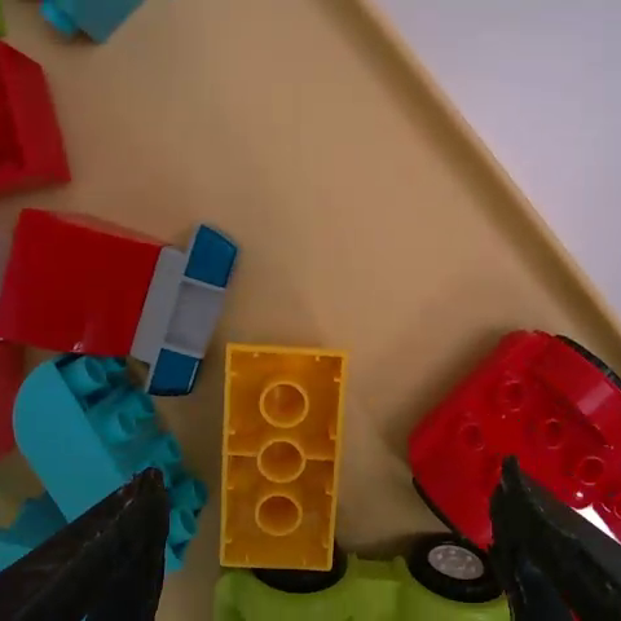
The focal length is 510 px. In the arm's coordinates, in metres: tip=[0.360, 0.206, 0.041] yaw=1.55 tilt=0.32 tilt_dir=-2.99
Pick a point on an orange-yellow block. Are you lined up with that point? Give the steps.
Orange-yellow block: pixel (282, 391)
Going straight down, the gripper lands at: (334, 423)
Error right in the picture ≈ -0.014 m
Error up in the picture ≈ 0.009 m
Picture right, in the arm's axes = (cos(yaw), sin(yaw)) = (cos(1.55), sin(1.55)) = (0.021, 1.000)
Picture up, in the arm's axes = (-sin(yaw), cos(yaw)) = (-1.000, 0.021)
Move = error right · picture right + error up · picture up = -0.014 · (0.021, 1.000) + 0.009 · (-1.000, 0.021) = (-0.009, -0.014) m
New position = tip + move = (0.360, 0.206) + (-0.009, -0.014) = (0.351, 0.192) m
Length of the move = √((-0.009)² + (-0.014)²) = 0.017 m
Lined up (within 0.02 m)? 0.017 < 0.02, so yes
